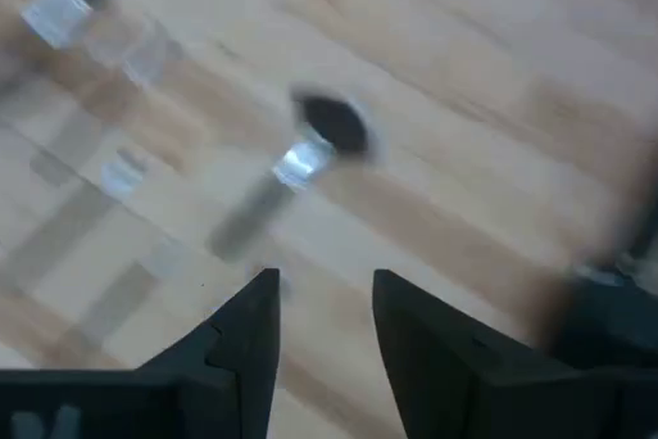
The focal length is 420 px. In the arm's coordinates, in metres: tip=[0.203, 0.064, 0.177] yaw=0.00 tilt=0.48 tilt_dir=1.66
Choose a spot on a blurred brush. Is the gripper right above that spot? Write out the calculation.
Blurred brush: at (305, 146)
Where the gripper would land: (314, 267)
Offset right in the picture ≈ -0.006 m
Offset up in the picture ≈ 0.091 m
Picture right, in the arm's axes = (cos(yaw), sin(yaw)) = (cos(0.00), sin(0.00)) = (1.000, 0.000)
Picture up, in the arm's axes = (-sin(yaw), cos(yaw)) = (0.000, 1.000)
Move = offset right * picture right + offset up * picture up = -0.006 * (1.000, 0.000) + 0.091 * (0.000, 1.000) = (-0.006, 0.091) m
New position = tip + move = (0.203, 0.064) + (-0.006, 0.091) = (0.197, 0.155) m
Length of the move = sqrt((-0.006)^2 + 0.091^2) = 0.091 m
Lined up (within 0.02 m)? 0.091 >= 0.02, so no
